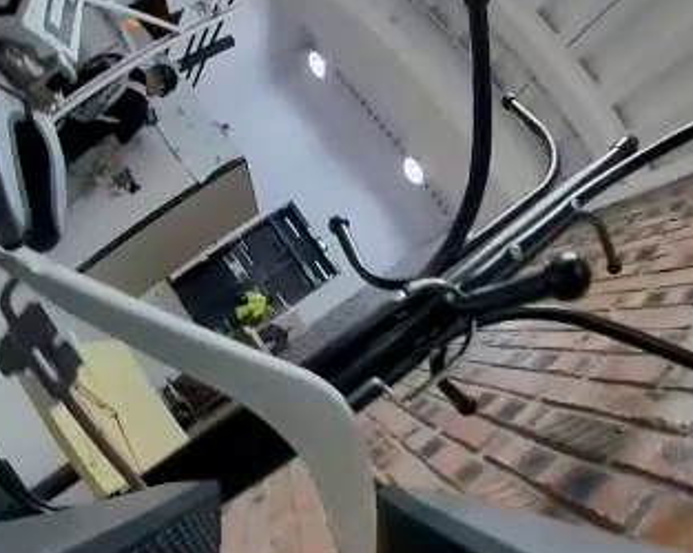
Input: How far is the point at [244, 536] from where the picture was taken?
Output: About 21.1 inches.
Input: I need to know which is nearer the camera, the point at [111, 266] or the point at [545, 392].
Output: It looks like the point at [545, 392] is nearer.
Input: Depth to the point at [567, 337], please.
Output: It's 22.3 inches away.
